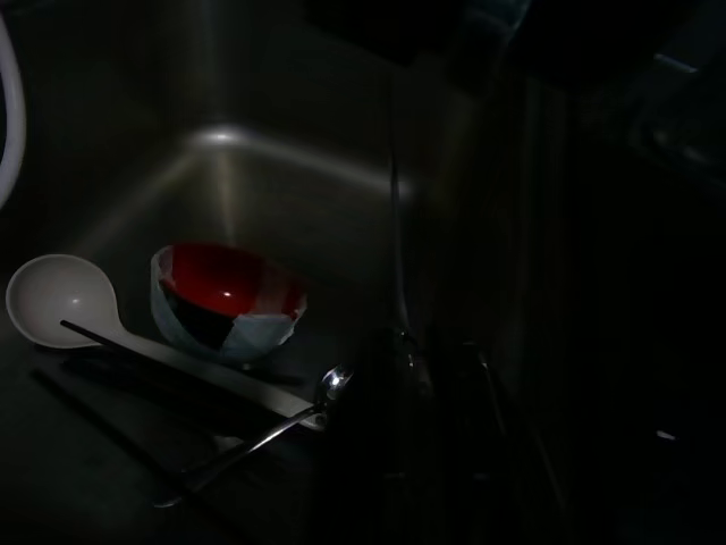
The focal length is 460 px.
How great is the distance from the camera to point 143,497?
19.7 cm

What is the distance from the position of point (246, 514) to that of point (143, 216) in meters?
0.242

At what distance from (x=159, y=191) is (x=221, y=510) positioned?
26.6 centimetres

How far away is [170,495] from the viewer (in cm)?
20.0

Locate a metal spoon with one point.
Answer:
(288, 420)

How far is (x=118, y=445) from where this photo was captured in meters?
0.208

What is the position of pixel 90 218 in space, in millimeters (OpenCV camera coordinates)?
(-201, -36, 322)

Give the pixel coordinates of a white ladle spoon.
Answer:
[64, 299]

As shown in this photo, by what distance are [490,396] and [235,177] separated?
0.404 meters

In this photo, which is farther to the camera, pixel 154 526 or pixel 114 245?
pixel 114 245

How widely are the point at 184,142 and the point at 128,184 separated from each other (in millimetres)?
73

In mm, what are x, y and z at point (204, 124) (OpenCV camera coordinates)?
(-156, -133, 423)

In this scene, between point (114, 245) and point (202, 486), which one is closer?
point (202, 486)

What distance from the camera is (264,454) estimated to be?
21.2 centimetres

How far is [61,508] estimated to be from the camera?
0.213 metres

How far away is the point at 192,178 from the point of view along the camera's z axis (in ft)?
1.328

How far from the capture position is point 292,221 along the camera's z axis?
40.7 centimetres

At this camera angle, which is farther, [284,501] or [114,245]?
[114,245]

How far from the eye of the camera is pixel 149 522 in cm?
19.1
